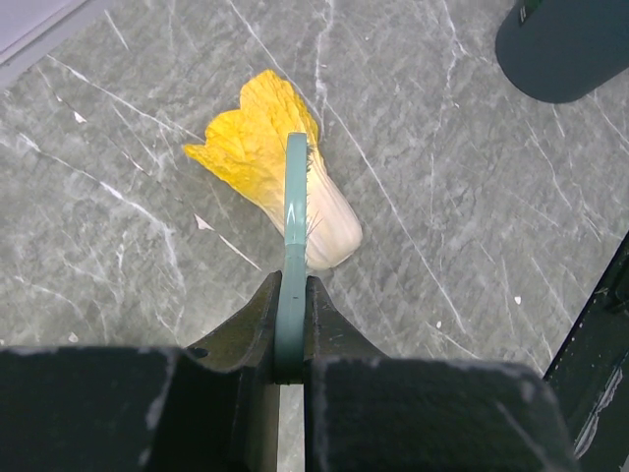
Measured from the camera, point column 514, row 74 is 52.4 centimetres away.
The difference in camera distance, point column 247, row 185 minus point column 230, row 347, is 31.3 centimetres.
Measured from the camera, point column 179, row 331 is 41.0 centimetres away.
